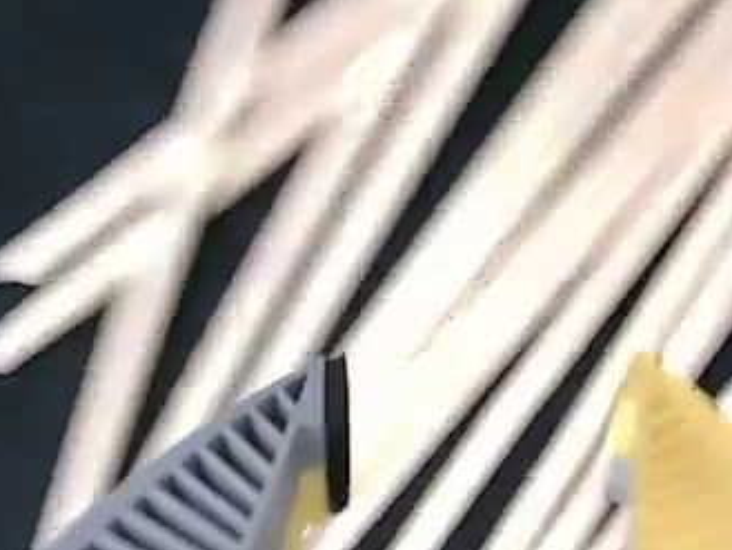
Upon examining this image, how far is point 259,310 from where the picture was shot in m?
0.176

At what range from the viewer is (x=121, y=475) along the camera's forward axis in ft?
0.620

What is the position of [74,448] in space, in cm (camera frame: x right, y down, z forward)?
(-5.4, 3.2, 19.0)

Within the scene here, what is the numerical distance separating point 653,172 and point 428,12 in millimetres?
46

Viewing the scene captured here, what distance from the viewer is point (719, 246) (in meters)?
0.164

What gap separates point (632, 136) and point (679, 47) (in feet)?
0.053

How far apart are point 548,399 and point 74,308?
8.6 centimetres

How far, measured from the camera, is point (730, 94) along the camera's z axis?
16.2 centimetres

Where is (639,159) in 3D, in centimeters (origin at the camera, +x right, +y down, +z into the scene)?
(4.5, -1.9, 16.5)

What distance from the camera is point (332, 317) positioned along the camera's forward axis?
17.7 cm

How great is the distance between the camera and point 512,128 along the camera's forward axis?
167 millimetres

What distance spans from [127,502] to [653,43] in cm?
11.0

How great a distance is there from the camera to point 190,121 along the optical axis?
17.5 centimetres

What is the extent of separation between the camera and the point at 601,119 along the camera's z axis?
0.165 metres

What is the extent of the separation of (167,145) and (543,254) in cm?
6.7

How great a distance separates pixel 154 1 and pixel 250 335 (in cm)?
6.1

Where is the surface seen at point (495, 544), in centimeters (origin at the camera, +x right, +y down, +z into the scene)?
(2.2, 4.6, 17.7)

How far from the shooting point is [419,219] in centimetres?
17.3
